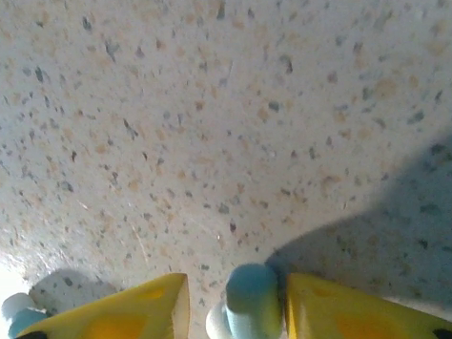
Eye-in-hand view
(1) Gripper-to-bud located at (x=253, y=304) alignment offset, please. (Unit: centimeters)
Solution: Right by 0.4 cm; down by 0.1 cm
